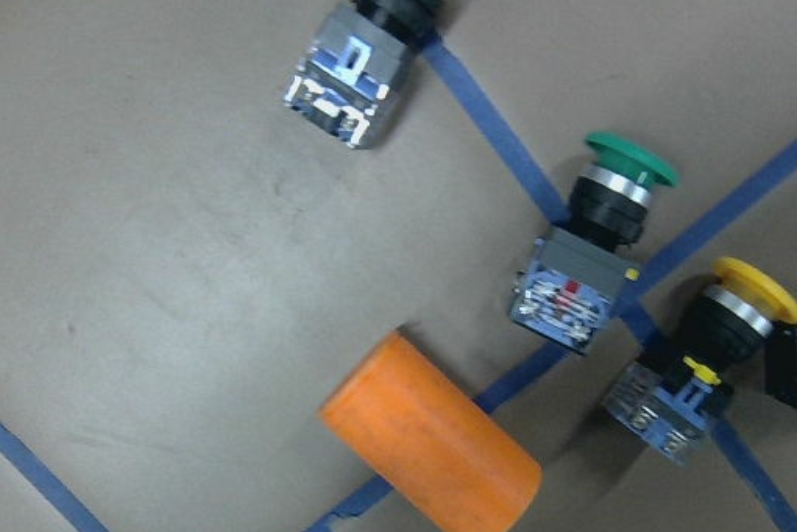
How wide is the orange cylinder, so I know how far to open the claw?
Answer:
43 mm
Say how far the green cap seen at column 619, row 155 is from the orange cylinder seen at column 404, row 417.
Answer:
122 mm
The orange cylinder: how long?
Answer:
81 mm
